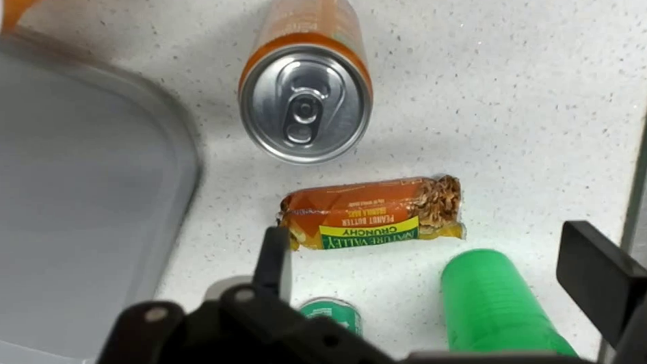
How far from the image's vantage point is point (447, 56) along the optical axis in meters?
0.298

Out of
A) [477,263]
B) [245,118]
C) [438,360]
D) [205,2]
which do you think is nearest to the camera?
[438,360]

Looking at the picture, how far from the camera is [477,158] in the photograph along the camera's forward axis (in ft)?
1.100

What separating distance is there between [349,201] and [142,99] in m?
0.142

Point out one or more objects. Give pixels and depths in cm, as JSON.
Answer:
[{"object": "green cup", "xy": [495, 302], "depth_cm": 32.4}, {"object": "wrapped granola bar", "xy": [360, 215], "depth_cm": 32.8}, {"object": "orange can", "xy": [304, 96], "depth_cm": 20.1}]

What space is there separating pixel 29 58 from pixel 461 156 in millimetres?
272

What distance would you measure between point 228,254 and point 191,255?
2.8 cm

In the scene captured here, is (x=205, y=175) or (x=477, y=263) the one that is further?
(x=477, y=263)

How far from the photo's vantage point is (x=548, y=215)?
361mm

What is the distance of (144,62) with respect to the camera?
11.84 inches

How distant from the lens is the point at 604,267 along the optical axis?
0.431 ft

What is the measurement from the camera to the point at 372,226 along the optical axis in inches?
13.08

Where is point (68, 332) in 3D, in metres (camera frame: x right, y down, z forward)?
(-0.215, 0.127, 0.424)

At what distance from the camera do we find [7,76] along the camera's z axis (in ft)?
0.992

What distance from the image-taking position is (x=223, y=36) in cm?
29.2

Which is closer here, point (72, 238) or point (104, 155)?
point (104, 155)

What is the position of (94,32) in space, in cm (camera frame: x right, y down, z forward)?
(-13.2, -8.6, 29.1)

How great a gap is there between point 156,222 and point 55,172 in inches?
2.89
